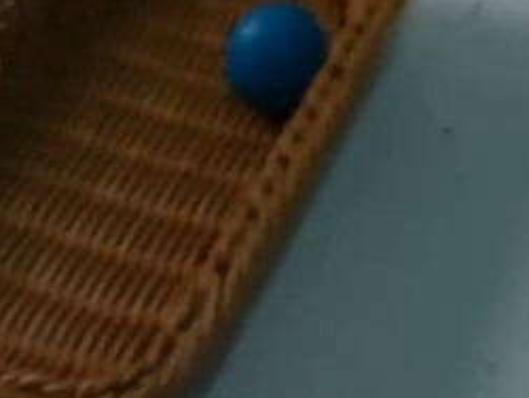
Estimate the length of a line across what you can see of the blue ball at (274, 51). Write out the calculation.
Real size ≈ 4.5 cm
Endpoints: (244, 99), (302, 8)
Apparent size = √((302 - 244)² + (99 - 8)²) = 108 px
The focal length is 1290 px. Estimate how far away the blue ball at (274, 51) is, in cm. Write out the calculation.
Distance = focal length × real size / apparent size = 1290 × 4.5 / 108 = 53.8 cm
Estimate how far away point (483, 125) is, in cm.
54.5
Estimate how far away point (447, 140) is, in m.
0.540
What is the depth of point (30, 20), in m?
0.583
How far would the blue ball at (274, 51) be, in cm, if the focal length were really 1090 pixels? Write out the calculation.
Distance = focal length × real size / apparent size = 1090 × 4.5 / 108 = 45.4 cm
